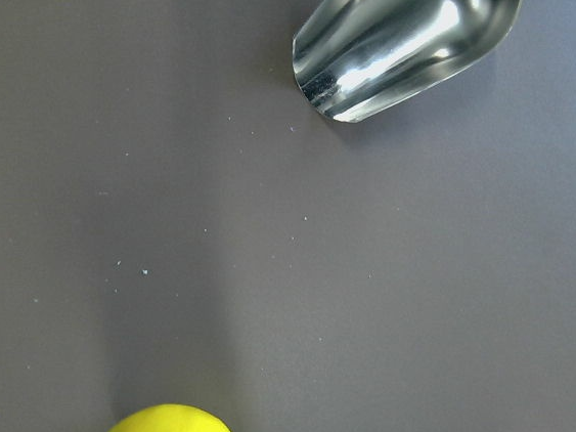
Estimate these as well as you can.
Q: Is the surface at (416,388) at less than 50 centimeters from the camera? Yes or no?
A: yes
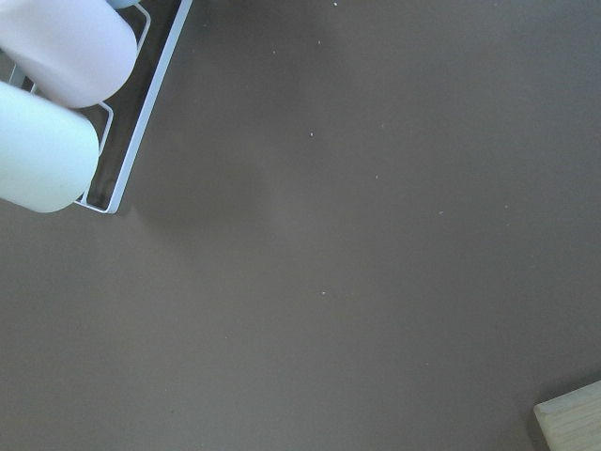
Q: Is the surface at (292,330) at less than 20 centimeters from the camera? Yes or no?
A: no
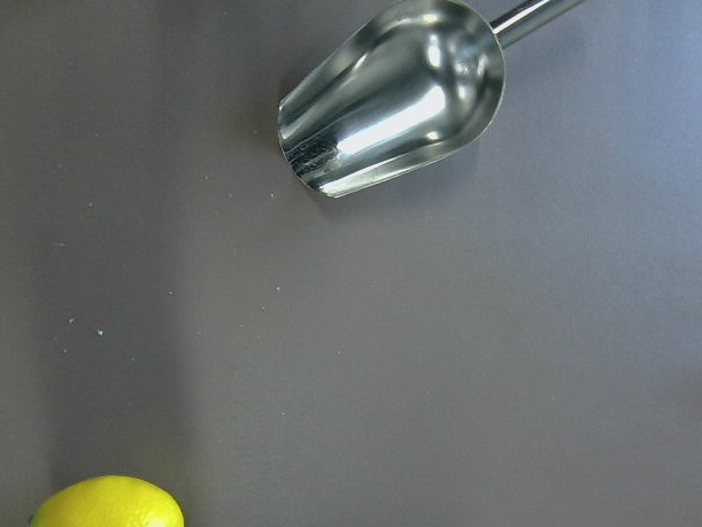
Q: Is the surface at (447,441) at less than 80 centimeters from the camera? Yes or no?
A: yes
